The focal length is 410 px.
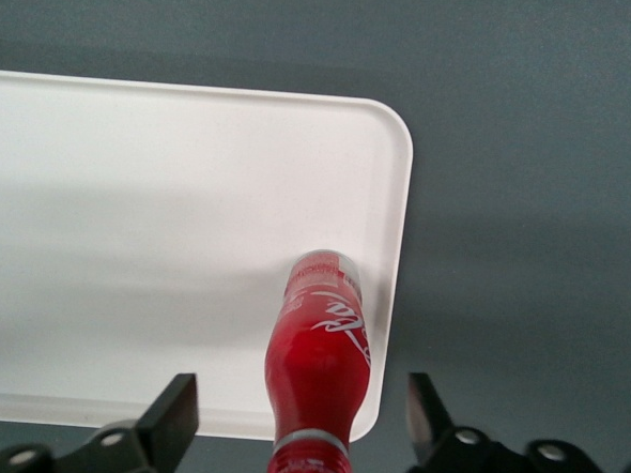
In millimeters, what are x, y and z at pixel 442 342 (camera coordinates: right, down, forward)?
(99, 83, 317)

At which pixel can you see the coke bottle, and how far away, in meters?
(317, 351), 0.177 meters

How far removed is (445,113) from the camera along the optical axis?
0.27 meters

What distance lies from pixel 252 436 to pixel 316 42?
0.30 meters

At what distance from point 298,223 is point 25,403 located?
270 millimetres

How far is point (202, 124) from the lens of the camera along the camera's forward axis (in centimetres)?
27.4

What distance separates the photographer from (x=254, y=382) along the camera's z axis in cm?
32.6

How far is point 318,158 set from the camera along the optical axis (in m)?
0.28

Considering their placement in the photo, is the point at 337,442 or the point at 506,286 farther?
the point at 506,286

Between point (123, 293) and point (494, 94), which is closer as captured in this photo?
point (494, 94)

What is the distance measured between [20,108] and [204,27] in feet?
0.44

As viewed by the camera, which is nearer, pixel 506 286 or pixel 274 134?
pixel 274 134

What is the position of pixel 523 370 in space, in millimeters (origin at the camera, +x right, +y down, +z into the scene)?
(166, 108, 322)

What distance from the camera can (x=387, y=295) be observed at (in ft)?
1.00

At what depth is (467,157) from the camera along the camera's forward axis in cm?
27.9

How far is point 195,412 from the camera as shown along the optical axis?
14.5cm

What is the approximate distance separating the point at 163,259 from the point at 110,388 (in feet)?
0.40

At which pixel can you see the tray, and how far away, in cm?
(137, 201), 28.8 cm

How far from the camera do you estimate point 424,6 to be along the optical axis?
25.5cm
